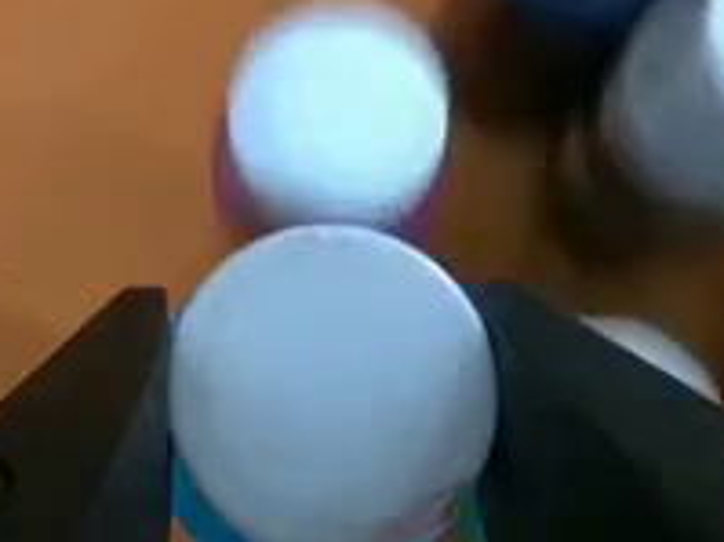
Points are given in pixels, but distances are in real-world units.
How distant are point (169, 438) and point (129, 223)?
0.508ft

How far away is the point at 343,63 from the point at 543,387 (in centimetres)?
7.1

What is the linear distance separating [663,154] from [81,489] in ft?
0.394

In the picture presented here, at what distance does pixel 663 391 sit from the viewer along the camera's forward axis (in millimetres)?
85

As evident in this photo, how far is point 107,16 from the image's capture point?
9.84 inches

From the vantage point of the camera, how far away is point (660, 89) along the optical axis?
163 millimetres

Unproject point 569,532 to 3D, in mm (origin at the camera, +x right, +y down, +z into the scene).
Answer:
(13, 17, 83)

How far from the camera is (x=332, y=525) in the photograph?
3.65 inches

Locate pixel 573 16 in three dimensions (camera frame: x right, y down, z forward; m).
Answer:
(0.031, -0.038, 0.178)

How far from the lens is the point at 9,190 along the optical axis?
0.796ft

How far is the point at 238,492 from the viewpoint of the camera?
0.304 ft

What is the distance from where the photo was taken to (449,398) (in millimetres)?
95

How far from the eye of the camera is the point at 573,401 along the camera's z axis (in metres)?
0.083

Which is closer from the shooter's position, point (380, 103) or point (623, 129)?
point (380, 103)

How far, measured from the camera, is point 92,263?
9.51 inches

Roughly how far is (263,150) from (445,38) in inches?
4.45

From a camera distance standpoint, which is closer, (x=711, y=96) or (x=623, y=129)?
(x=711, y=96)

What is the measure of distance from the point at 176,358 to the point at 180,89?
163mm

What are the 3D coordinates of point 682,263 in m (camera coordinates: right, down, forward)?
(0.063, -0.002, 0.248)

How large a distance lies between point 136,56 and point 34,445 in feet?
0.616
